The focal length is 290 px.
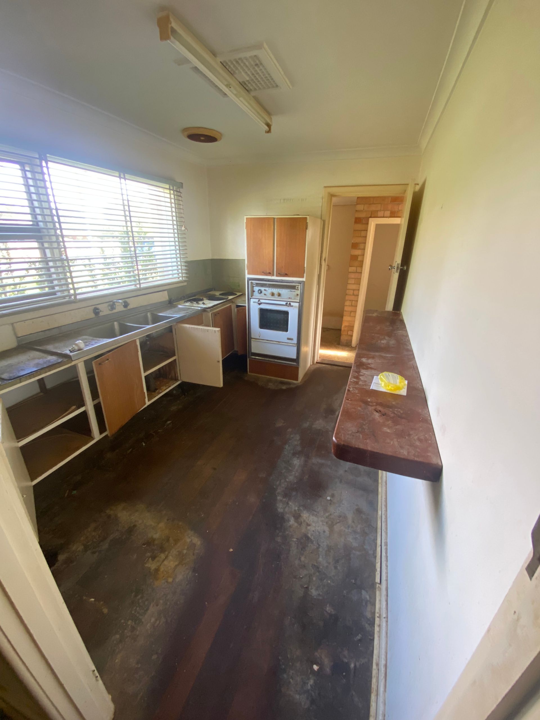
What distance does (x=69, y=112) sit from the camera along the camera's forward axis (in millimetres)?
2119

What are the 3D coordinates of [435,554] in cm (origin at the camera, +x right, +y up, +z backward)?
(44, -52, -76)

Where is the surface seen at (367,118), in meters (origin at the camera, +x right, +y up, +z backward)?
(0.77, 1.90, -2.25)

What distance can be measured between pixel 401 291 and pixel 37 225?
3.26 meters

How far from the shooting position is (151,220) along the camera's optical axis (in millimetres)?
3002

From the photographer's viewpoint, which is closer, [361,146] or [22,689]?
[22,689]

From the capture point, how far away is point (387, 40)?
140 cm

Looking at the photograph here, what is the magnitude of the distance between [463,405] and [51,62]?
2637mm

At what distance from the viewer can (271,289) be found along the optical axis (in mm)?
3203

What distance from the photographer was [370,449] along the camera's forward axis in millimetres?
909

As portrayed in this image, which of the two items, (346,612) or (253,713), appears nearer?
(253,713)

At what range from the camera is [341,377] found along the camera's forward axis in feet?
11.8

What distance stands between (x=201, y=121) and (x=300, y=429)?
2.76m

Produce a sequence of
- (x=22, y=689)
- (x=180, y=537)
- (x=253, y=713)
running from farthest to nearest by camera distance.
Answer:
(x=180, y=537) → (x=253, y=713) → (x=22, y=689)

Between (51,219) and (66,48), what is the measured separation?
3.33 ft

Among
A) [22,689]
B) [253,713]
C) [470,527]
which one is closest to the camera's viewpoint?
[470,527]

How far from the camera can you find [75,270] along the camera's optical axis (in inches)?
90.7

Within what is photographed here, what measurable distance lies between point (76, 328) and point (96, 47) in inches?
69.8

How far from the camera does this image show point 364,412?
1.10 m

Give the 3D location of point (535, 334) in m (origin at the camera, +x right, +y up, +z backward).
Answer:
(0.42, 0.04, -0.45)

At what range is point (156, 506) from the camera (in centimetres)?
184

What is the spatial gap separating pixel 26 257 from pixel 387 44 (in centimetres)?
249

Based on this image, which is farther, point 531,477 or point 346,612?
point 346,612
